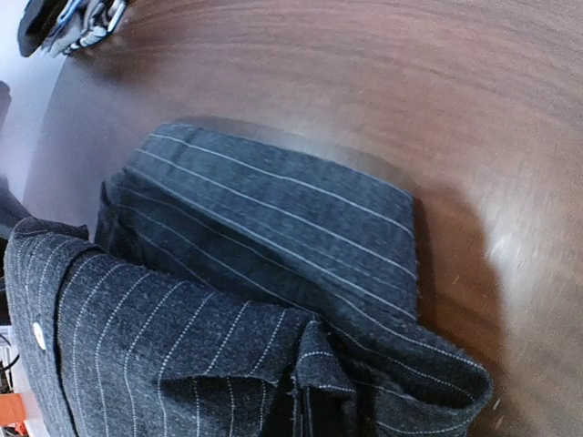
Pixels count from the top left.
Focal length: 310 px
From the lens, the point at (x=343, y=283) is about 9.3 centimeters away.
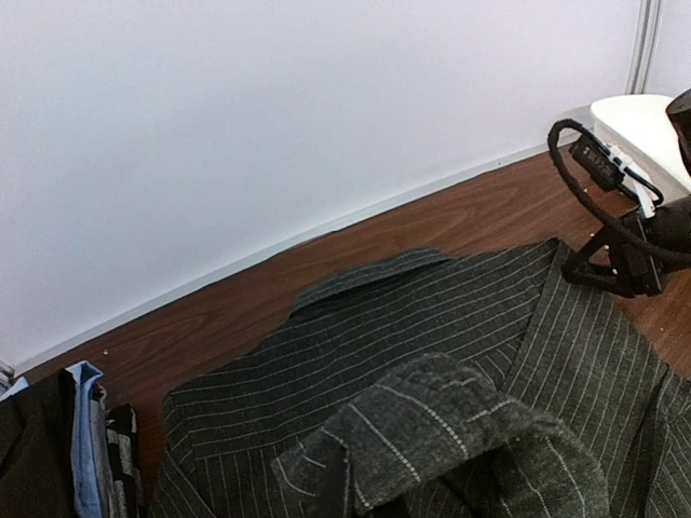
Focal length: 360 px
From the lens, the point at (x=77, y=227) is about 31.6 centimeters away.
